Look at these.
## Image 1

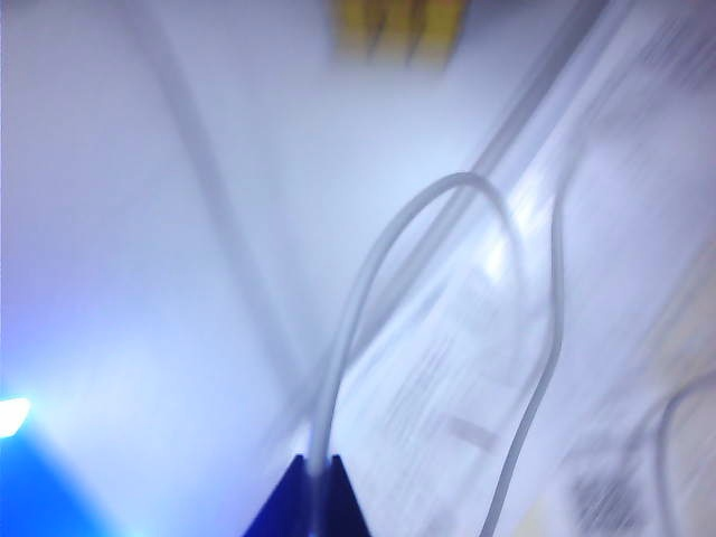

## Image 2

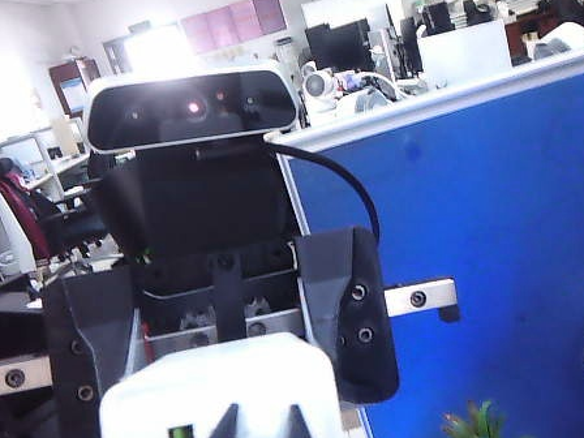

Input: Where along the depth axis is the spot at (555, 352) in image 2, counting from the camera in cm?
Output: Around 56.3 cm.
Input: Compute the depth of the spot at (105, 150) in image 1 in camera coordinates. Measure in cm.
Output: Depth: 25.7 cm.
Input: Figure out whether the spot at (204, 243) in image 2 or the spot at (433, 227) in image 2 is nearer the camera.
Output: The spot at (204, 243) in image 2.
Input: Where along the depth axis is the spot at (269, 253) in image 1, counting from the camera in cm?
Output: Roughly 24.7 cm from the viewpoint.
